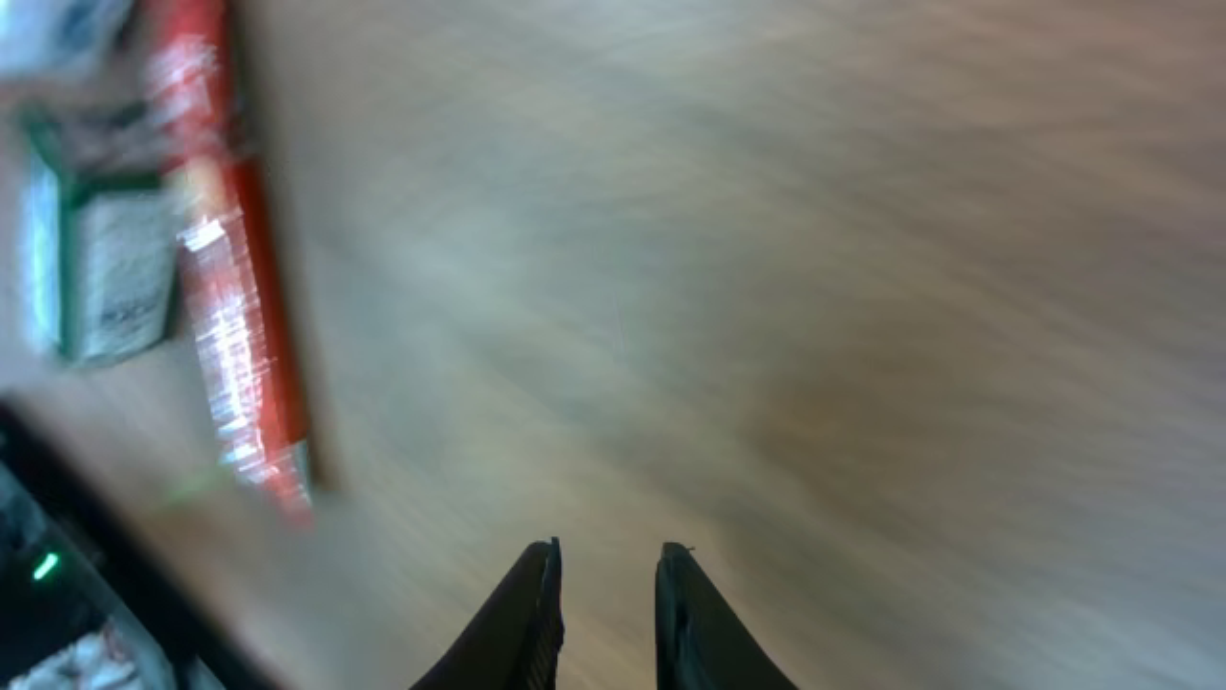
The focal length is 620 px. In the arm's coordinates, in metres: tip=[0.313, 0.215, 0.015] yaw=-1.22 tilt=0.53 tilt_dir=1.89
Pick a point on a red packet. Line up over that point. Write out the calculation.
Red packet: pixel (232, 280)
Going straight down, the gripper lands at: (684, 475)
Offset right in the image ≈ -0.129 m
Offset up in the image ≈ 0.019 m
Image right, in the arm's axes = (cos(yaw), sin(yaw)) = (cos(-1.22), sin(-1.22)) = (0.344, -0.939)
Image up, in the arm's axes = (-sin(yaw), cos(yaw)) = (0.939, 0.344)
Move = offset right * image right + offset up * image up = -0.129 * (0.344, -0.939) + 0.019 * (0.939, 0.344) = (-0.027, 0.128) m
Target = tip + move = (0.313, 0.215) + (-0.027, 0.128) = (0.286, 0.343) m
Distance to move = sqrt((-0.027)^2 + 0.128^2) = 0.131 m
Lined up already (within 0.02 m)? 0.131 >= 0.02, so no
